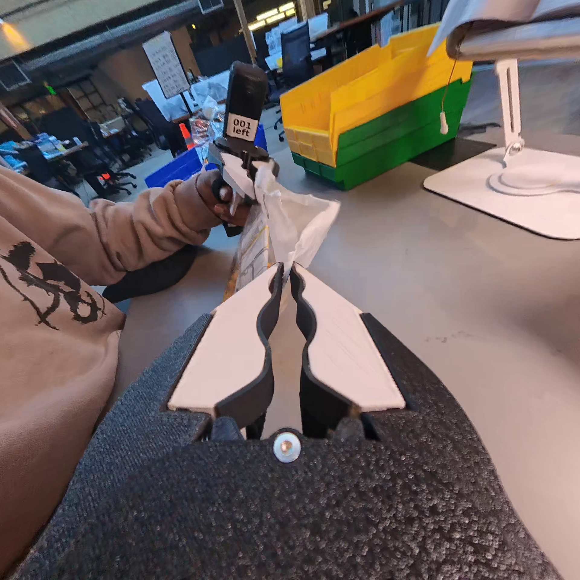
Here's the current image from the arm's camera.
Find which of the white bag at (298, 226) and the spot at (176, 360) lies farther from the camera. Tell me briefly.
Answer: It's the white bag at (298, 226).
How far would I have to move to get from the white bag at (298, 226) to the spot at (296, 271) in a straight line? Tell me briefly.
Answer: Best guess: 4.1 cm.
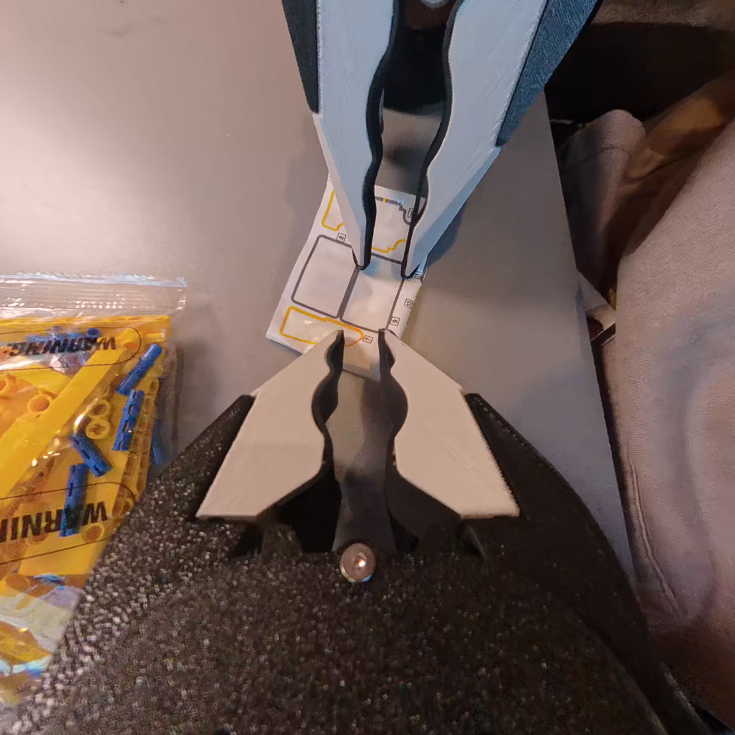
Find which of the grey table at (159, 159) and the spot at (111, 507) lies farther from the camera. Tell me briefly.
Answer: It's the grey table at (159, 159).
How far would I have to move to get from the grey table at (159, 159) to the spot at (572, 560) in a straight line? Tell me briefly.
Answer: Best guess: 23.9 cm.
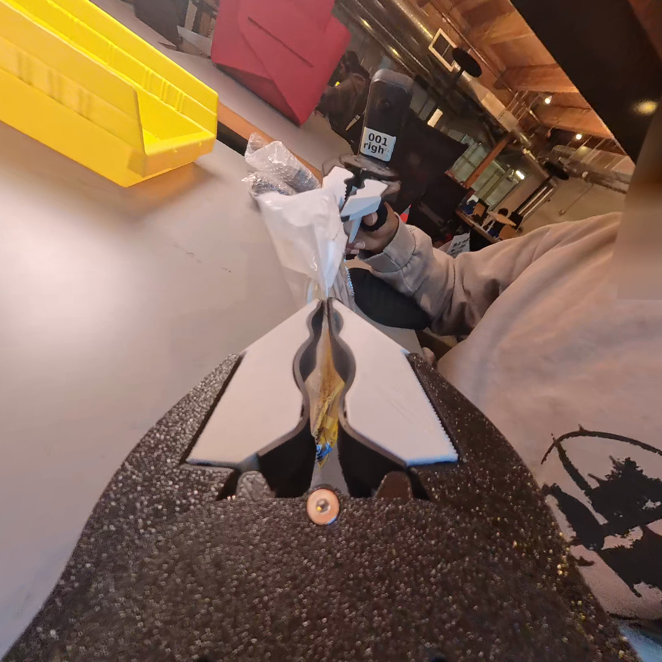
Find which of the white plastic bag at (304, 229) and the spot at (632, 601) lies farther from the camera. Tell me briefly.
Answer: It's the spot at (632, 601).
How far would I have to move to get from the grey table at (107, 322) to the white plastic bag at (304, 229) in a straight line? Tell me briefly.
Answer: Best guess: 16.6 cm.
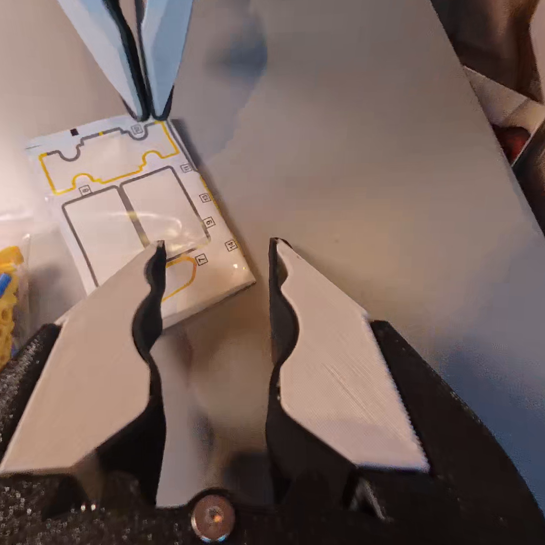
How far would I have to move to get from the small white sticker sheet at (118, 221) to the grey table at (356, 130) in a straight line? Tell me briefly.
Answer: Best guess: 11.5 cm.
